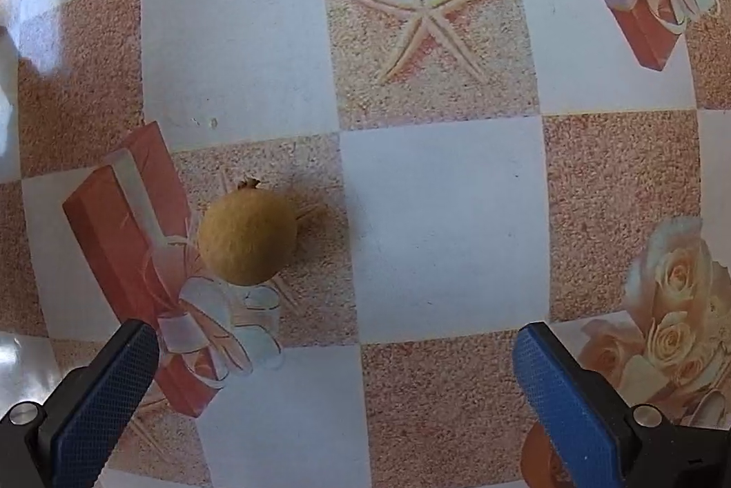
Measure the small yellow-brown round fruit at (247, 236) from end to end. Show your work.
Physical size ≈ 3.1 cm
Edges: (224, 280), (271, 191)
Size in pixels = sqrt((271 - 224)^2 + (280 - 191)^2) = 101 px
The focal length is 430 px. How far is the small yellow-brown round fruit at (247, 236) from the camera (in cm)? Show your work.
Depth = focal length * physical size / size in pixels = 430 * 3.1 / 101 = 13.2 cm
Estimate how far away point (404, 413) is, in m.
0.150
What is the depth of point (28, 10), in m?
0.150
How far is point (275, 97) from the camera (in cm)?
14.4
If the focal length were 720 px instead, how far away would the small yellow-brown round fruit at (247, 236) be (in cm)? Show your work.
Depth = focal length * physical size / size in pixels = 720 * 3.1 / 101 = 22.1 cm
